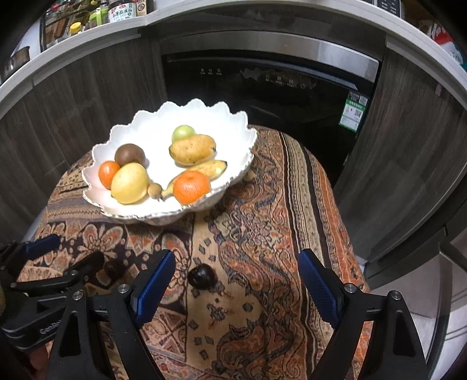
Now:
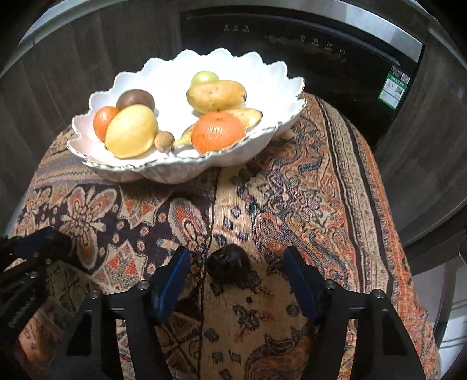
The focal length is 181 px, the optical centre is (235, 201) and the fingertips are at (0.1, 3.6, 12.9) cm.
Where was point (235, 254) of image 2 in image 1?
[204, 269]
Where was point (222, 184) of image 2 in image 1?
[197, 222]
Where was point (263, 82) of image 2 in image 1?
[229, 131]
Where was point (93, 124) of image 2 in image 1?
[99, 176]
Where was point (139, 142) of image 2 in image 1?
[137, 192]
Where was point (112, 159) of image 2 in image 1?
[118, 205]
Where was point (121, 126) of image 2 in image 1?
[122, 182]
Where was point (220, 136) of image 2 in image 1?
[191, 192]
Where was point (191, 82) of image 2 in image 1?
[172, 137]
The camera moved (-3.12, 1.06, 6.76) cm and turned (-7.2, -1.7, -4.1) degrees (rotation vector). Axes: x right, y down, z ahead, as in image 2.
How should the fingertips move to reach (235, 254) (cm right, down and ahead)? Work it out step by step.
In image 1: (204, 269)
Lens distortion: too large to triangulate
Depth ~ 11.5 cm
Right of the camera ~ -0.1 cm
Down from the camera ~ 3.5 cm
From the fingertips = (right, down, depth) - fingertips = (-0.1, 3.5, 11.5) - (0.1, 3.6, 12.9) = (-0.2, -0.1, -1.4) cm
Is that point where the fingertips would close? yes
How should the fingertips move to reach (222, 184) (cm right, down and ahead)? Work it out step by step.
In image 1: (197, 222)
Lens distortion: too large to triangulate
Depth ~ 16.8 cm
Right of the camera = (x - centre x) * depth / focal length = (222 - 235) * 16.8 / 181 = -1.2 cm
Down from the camera = (y - centre y) * depth / focal length = (184 - 201) * 16.8 / 181 = -1.6 cm
From the fingertips = (right, down, depth) - fingertips = (-1.2, -1.6, 16.8) - (0.1, 3.6, 12.9) = (-1.3, -5.2, 3.9) cm
Is that point where the fingertips would close? no
